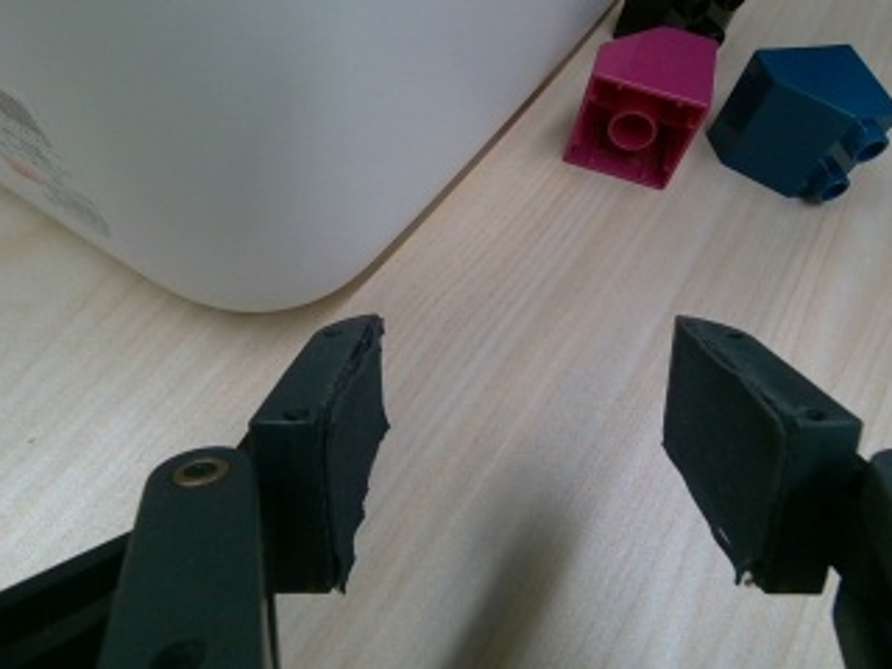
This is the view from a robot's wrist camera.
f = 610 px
If the wrist camera were rolled a half turn about its viewing axis before the shot, which side of the magenta brick at 639,110 would the blue brick at 806,115 appear on, left or right? left
Sweeping the blue brick at 806,115 away from the magenta brick at 639,110 means moving it which way in the image, right or left? right
